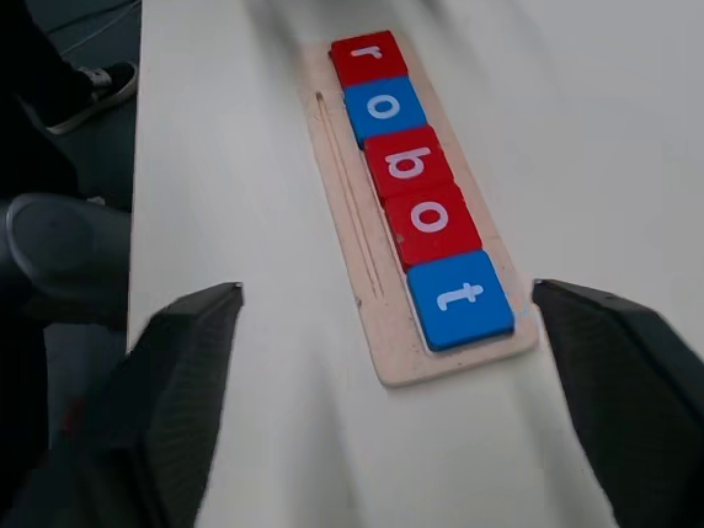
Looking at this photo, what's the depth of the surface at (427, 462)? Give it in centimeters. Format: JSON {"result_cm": 14.9}
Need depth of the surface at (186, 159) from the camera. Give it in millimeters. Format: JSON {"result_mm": 196}
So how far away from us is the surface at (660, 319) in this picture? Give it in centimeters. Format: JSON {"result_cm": 7.5}
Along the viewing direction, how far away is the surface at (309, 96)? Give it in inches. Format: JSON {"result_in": 7.9}
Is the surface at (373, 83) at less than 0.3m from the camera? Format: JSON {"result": true}
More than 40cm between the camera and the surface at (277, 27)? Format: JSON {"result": false}
